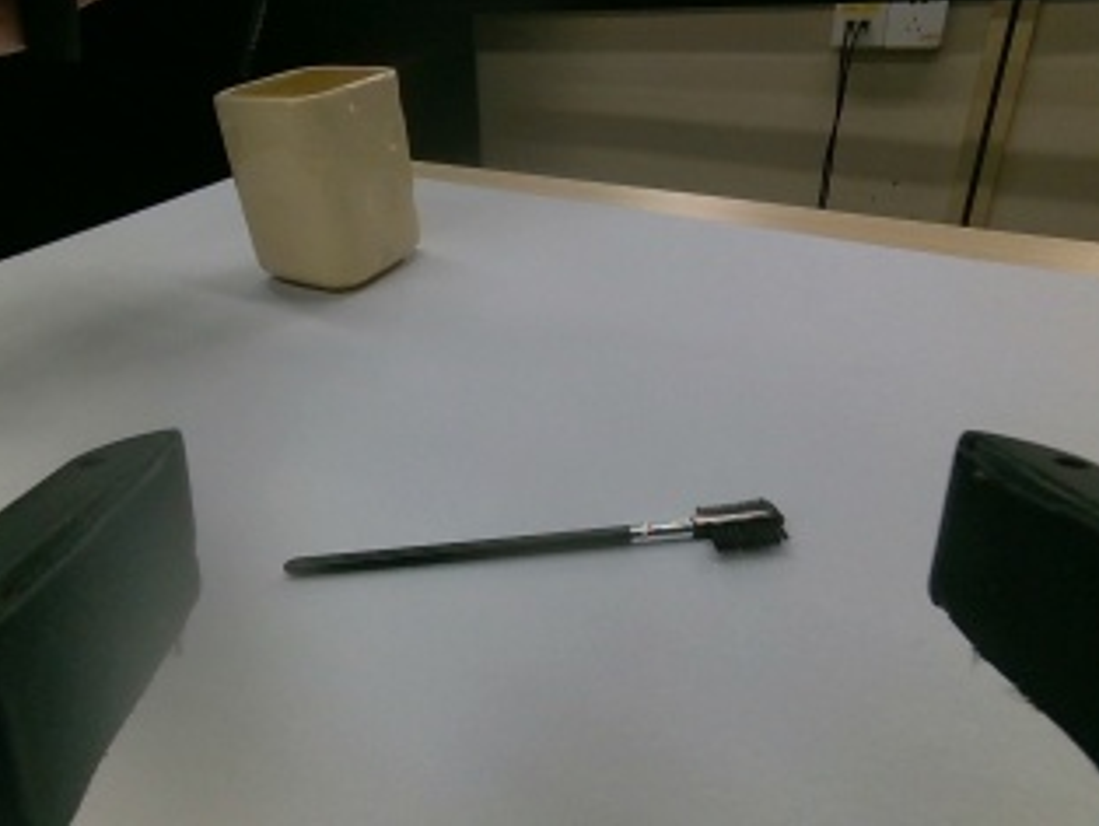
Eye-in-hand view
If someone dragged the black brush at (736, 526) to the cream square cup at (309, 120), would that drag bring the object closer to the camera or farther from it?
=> farther
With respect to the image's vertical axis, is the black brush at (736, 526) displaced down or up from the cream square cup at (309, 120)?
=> down
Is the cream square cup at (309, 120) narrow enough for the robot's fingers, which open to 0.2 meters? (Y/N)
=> Y
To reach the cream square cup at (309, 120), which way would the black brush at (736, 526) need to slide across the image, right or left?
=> left
